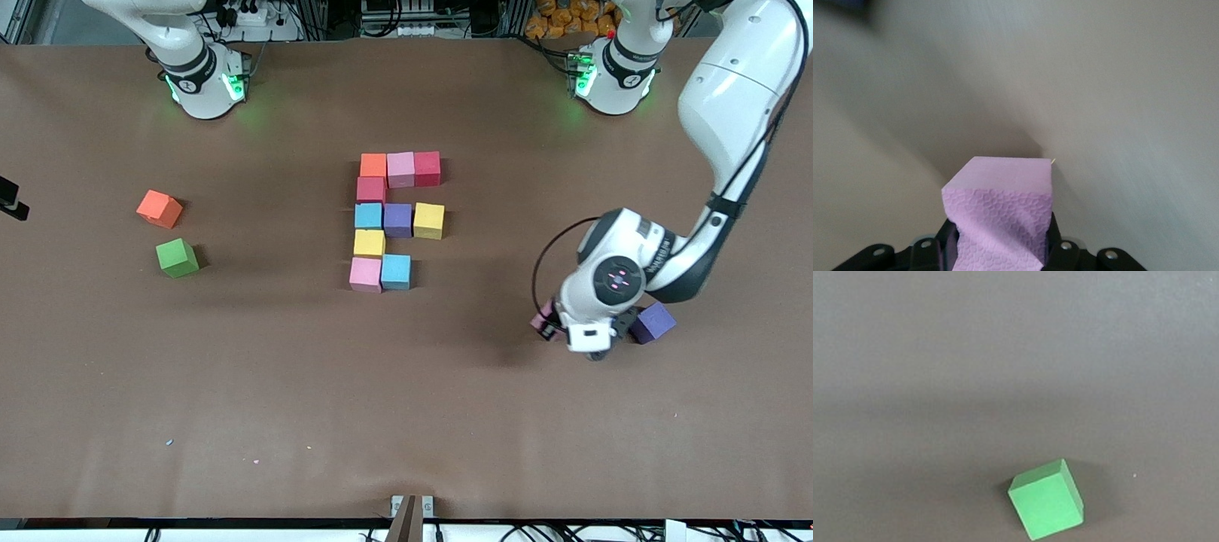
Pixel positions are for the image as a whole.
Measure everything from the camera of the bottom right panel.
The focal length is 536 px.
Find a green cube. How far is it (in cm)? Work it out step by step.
Location: (1046, 501)
Endpoints: (1034, 468), (1057, 531)
Apparent size = √((1057 - 1034)² + (531 - 468)²) = 67 px
Real size ≈ 7.4 cm
Distance = focal length · real size / apparent size = 536 · 7.4 / 67 = 59.2 cm
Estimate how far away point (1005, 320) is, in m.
0.60
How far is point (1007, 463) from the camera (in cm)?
61.6
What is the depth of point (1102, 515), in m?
0.62
